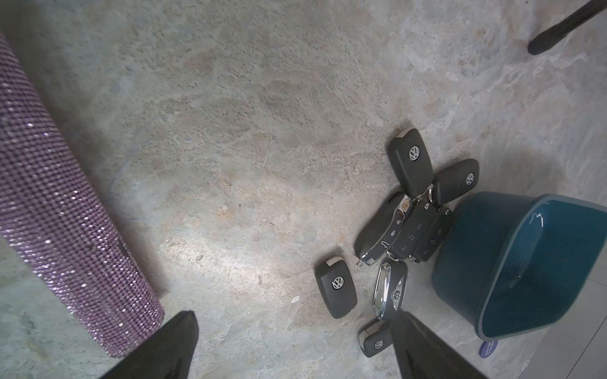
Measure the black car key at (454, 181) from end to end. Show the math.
Real size ≈ 6.2 cm
Edge pixels: (431, 194), (479, 168)
Apparent size = √((479 − 431)² + (194 − 168)²) = 55 px
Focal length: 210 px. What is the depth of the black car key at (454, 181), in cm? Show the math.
Depth = focal length × real size ÷ apparent size = 210 × 6.2 ÷ 55 = 23.7 cm
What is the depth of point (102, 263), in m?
0.117
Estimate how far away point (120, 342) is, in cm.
12.8
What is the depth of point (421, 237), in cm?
22.9
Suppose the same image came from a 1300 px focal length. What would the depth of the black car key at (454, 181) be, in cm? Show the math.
Depth = focal length × real size ÷ apparent size = 1300 × 6.2 ÷ 55 = 146.5 cm
